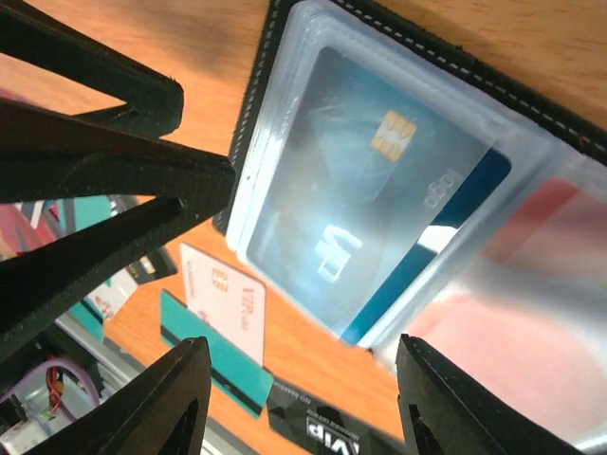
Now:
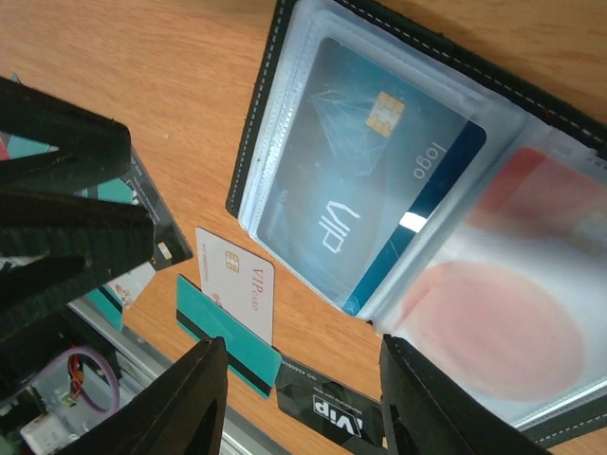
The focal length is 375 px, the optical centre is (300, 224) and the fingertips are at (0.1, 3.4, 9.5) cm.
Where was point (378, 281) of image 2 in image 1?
[381, 311]
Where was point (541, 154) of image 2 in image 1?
[573, 187]
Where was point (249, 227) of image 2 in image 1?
[238, 247]
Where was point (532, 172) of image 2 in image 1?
[563, 207]
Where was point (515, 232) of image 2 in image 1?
[539, 270]
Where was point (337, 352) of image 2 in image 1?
[333, 377]
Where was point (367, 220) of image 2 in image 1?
[370, 248]
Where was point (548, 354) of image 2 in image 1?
[570, 398]
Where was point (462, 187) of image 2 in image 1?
[479, 218]
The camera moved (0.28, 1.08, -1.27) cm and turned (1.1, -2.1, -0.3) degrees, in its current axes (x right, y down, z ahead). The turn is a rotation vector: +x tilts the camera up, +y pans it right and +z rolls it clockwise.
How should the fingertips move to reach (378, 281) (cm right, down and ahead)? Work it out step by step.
In image 1: (381, 311)
Lens distortion: small
Corrected for the turn = (381, 311) rotated by (-1.1, 2.1, 0.3) degrees = (395, 320)
Disparity in y = 320 − 281 = 39 px
Pixels from centre = 320 − 224 = 96 px
Depth = (focal length × move down − pixels from centre × move ahead) / disparity = (375 × 1.08 − 96 × (-1.27)) / 39 = (405 − (-121.92)) / 39 = 526.92 / 39 = 13.5 cm
Right of the camera = (x − centre x) × depth / focal length = (378 − 300) × 13.5 / 375 = 2.8 cm
Down from the camera = (y − centre y) × depth / focal length = (281 − 224) × 13.5 / 375 = 2.1 cm
Offset = (right, down, depth) − fingertips = (2.8, 2.1, 13.5) − (0.1, 3.4, 9.5) = (2.7, -1.3, 4.0) cm
Between the fingers? no
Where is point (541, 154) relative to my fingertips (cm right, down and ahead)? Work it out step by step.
In image 1: (573, 187)
Lens distortion: small
Corrected for the turn = (573, 187) rotated by (-1.1, 2.1, 0.3) degrees = (594, 195)
Disparity in x = 594 − 541 = 53 px
Pixels from centre = 594 − 300 = 294 px
Depth = (focal length × move right − pixels from centre × move ahead) / disparity = (375 × 0.28 − 294 × (-1.27)) / 53 = (105 − (-373.38)) / 53 = 478.38 / 53 = 9.0 cm
Right of the camera = (x − centre x) × depth / focal length = (541 − 300) × 9.0 / 375 = 5.8 cm
Down from the camera = (y − centre y) × depth / focal length = (154 − 224) × 9.0 / 375 = -1.7 cm
Offset = (right, down, depth) − fingertips = (5.8, -1.7, 9.0) − (0.1, 3.4, 9.5) = (5.7, -5.1, -0.5) cm
Between the fingers? no
